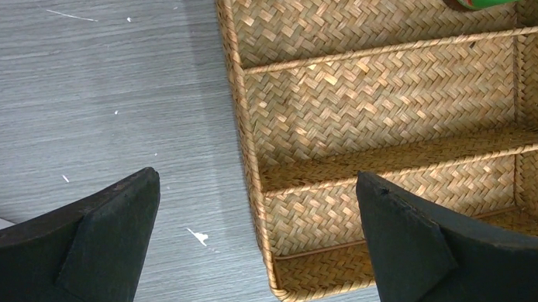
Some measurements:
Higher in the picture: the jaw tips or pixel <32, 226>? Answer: The jaw tips
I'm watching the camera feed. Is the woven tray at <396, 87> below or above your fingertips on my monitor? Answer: Above
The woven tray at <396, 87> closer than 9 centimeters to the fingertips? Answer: No
